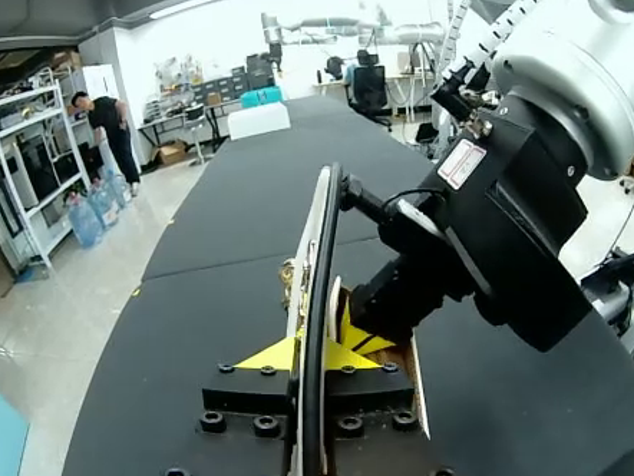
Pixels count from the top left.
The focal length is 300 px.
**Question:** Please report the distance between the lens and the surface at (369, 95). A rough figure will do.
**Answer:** 4.0 metres

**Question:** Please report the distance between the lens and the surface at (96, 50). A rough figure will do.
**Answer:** 3.5 metres

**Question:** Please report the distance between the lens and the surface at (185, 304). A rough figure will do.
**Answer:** 0.4 metres

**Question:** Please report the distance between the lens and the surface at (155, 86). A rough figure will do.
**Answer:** 4.5 metres

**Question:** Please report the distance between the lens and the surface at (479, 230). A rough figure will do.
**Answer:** 0.1 metres

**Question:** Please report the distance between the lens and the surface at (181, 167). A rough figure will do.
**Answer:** 4.4 metres

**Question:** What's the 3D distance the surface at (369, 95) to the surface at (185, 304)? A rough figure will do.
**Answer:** 4.3 metres

